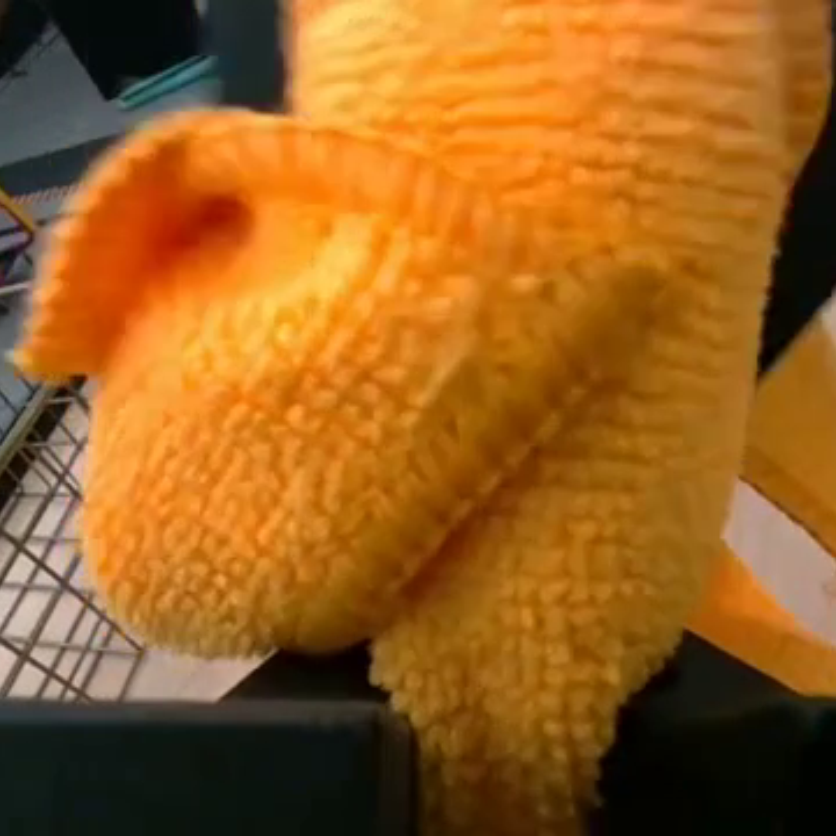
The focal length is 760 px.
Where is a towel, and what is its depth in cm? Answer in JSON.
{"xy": [398, 293], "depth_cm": 5.6}
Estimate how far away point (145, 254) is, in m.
0.06
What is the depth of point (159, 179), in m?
0.06
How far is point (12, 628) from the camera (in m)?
0.39
